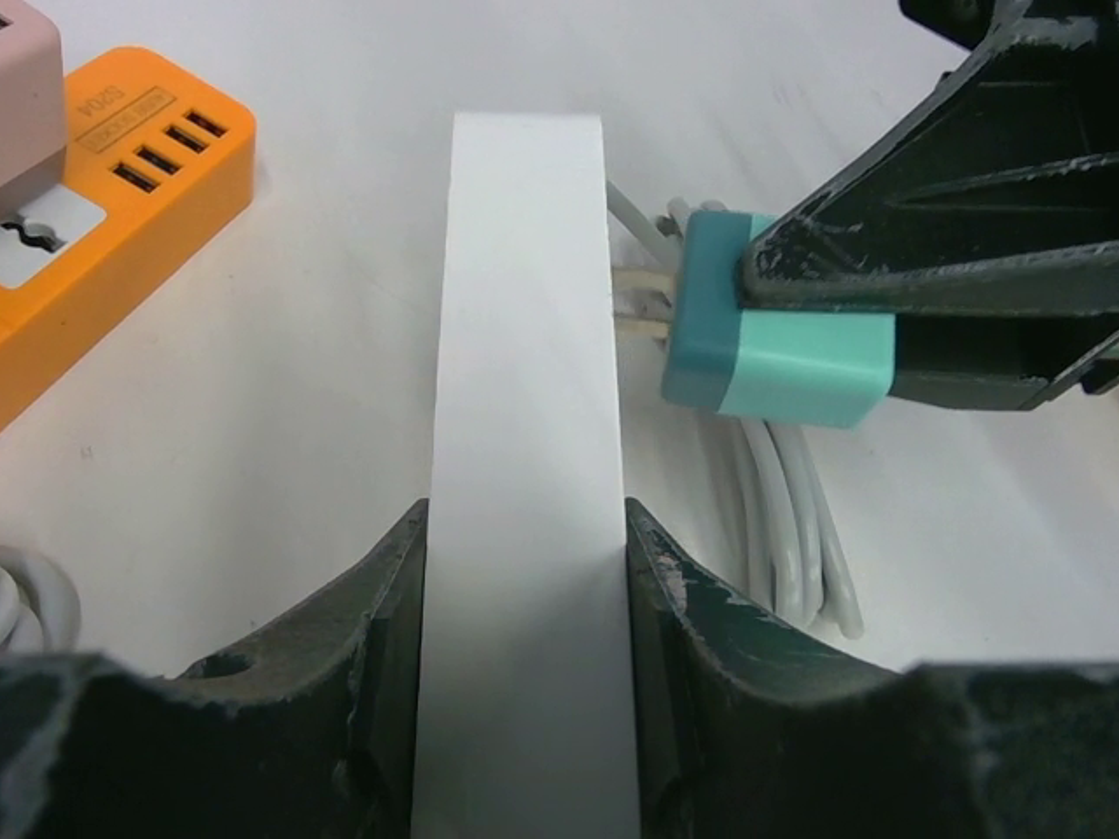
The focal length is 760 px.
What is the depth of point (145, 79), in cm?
22.3
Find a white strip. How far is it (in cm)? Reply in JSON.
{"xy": [527, 752], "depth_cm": 10.3}
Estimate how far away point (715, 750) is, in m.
0.067
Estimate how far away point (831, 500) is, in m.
0.285
